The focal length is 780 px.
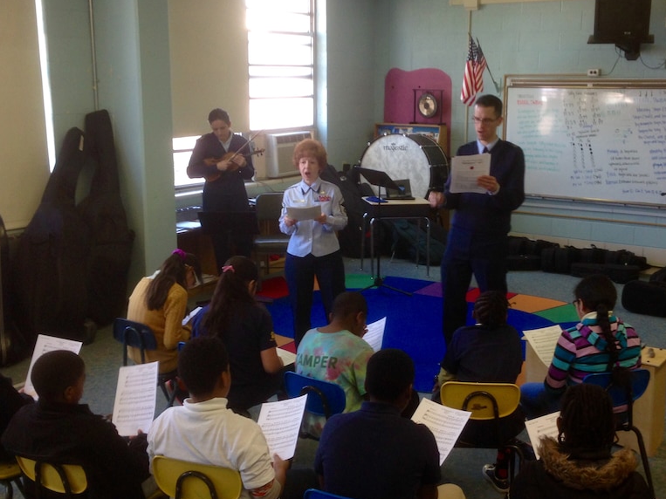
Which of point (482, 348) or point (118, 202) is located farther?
point (118, 202)

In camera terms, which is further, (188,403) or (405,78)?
(405,78)

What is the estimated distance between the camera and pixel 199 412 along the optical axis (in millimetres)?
2361

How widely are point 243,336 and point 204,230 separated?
292 centimetres

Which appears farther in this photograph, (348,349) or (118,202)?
(118,202)

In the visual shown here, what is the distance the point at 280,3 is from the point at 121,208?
118 inches

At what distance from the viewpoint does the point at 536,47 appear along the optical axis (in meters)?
7.59

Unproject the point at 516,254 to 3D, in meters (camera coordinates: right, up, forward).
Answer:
(1.80, -0.05, 7.54)

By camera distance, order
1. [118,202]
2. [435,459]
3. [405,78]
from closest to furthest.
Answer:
[435,459], [118,202], [405,78]

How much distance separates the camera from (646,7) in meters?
6.54

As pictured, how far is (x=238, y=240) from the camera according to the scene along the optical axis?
6123mm

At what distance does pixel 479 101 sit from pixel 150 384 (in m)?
2.33

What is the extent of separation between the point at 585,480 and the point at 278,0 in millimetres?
6528

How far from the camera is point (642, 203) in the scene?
23.7 ft

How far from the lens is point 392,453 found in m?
2.13

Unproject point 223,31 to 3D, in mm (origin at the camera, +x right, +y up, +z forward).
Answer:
(-976, 1954, 6962)

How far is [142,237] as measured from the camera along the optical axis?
5.82 meters

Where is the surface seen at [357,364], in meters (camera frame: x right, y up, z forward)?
(0.10, -0.44, 2.99)

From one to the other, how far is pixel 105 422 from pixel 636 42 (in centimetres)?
594

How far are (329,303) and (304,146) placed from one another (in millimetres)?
957

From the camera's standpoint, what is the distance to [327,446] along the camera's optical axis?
2224 millimetres

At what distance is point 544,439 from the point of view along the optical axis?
6.79 feet

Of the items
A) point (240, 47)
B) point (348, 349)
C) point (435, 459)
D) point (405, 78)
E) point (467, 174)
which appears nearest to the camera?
point (435, 459)
